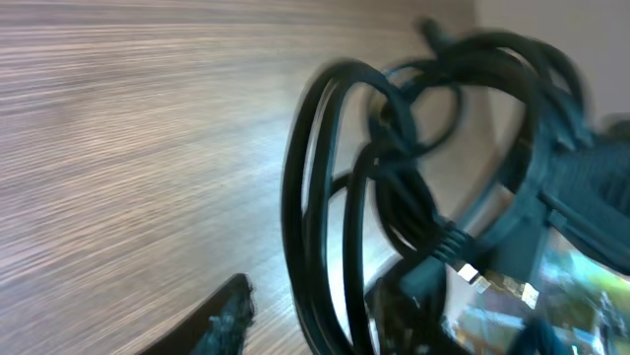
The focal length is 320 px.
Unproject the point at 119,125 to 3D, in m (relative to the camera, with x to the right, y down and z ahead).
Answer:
(-0.149, -0.040, 0.241)

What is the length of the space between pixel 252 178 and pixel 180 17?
15.6cm

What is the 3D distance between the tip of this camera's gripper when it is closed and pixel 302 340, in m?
0.300

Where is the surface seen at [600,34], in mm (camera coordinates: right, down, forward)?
(522, -264, 579)

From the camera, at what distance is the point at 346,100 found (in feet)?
1.355

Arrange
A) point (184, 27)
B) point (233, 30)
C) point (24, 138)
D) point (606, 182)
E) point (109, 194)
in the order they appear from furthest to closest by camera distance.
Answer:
point (233, 30) → point (184, 27) → point (109, 194) → point (24, 138) → point (606, 182)

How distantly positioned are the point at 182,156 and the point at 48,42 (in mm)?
115

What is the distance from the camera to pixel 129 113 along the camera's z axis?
0.246 meters

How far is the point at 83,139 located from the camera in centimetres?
22.6

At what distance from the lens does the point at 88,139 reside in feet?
0.749

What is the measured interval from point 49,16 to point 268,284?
0.280m

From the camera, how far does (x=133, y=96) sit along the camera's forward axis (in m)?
0.248

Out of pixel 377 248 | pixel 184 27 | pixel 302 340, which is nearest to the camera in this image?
pixel 184 27

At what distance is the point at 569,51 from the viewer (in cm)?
61.5

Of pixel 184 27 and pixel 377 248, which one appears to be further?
pixel 377 248

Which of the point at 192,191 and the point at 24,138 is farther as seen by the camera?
the point at 192,191

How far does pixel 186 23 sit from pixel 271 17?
0.312ft

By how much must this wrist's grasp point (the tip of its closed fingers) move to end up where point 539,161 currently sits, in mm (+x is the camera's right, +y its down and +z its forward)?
(73, -39, 6)

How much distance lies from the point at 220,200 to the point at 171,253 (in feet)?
0.201

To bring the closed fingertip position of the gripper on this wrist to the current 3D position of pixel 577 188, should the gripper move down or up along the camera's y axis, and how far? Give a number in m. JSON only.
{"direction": "up", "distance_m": 0.030}

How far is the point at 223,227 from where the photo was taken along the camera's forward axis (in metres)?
0.297

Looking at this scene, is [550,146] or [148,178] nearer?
[550,146]

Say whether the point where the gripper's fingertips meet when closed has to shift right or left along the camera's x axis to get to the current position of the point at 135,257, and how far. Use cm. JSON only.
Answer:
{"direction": "left", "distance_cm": 14.0}

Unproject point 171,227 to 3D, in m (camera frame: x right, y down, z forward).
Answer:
(-0.120, 0.041, 0.266)

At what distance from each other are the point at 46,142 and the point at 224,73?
0.491 ft

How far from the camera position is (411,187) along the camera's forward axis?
0.522 feet

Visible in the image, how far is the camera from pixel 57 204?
0.708 feet
